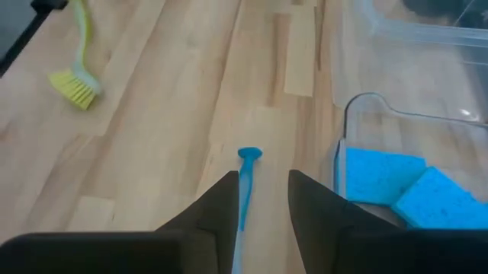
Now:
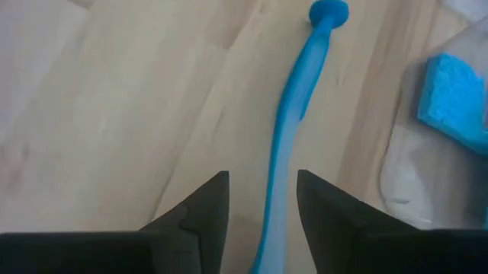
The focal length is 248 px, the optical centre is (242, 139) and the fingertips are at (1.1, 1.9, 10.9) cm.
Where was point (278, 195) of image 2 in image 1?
out of view
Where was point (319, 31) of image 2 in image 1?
[245, 165]
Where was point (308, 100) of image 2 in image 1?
[245, 214]
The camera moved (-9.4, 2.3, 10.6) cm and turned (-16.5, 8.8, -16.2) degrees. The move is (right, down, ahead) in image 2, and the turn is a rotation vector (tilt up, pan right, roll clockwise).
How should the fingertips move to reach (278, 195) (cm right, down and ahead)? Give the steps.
In image 1: out of view, so can't triangulate
Depth by eye ~ 15.8 cm
Right of the camera = (x - centre x) * depth / focal length = (278 - 242) * 15.8 / 248 = 2.3 cm
Down from the camera = (y - centre y) * depth / focal length = (195 - 139) * 15.8 / 248 = 3.6 cm
Offset = (right, down, depth) - fingertips = (2.3, 3.6, 15.8) - (1.1, 1.9, 10.9) = (1.2, 1.7, 4.9) cm
Would the fingertips close on that exact spot? no
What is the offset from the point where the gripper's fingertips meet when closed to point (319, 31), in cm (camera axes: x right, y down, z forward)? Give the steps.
In image 1: (245, 165)
Lens distortion: small
Corrected for the turn = (245, 165) rotated by (16.5, -8.8, 16.2) degrees = (209, 88)
Disparity in x = 209 - 319 = -110 px
Pixels from centre = 209 - 242 = -33 px
Depth = (focal length * move right - pixels from centre * move ahead) / disparity = (248 * (-9.4) - (-33) * 10.6) / (-110) = (-2331.2 - (-349.8)) / (-110) = -1981.4 / (-110) = 18.0 cm
Right of the camera = (x - centre x) * depth / focal length = (319 - 242) * 18.0 / 248 = 5.6 cm
Down from the camera = (y - centre y) * depth / focal length = (31 - 139) * 18.0 / 248 = -7.8 cm
Offset = (right, down, depth) - fingertips = (5.6, -7.8, 18.0) - (1.1, 1.9, 10.9) = (4.5, -9.7, 7.1) cm
Would the fingertips close on that exact spot? no
